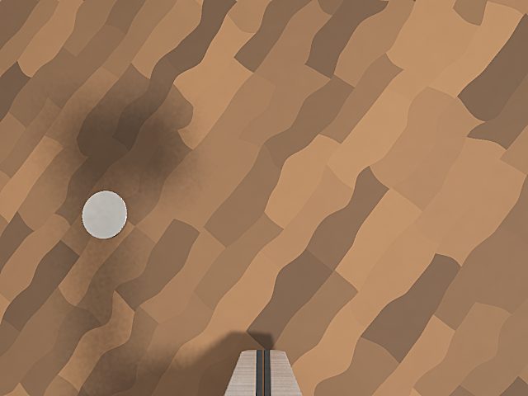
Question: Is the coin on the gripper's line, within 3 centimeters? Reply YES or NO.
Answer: NO

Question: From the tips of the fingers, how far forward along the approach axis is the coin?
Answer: 5 centimeters

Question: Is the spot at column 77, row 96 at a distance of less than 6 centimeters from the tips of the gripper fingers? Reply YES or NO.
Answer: NO

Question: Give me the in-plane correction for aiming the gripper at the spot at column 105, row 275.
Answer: left: 7 centimeters / up: 1 centimeter

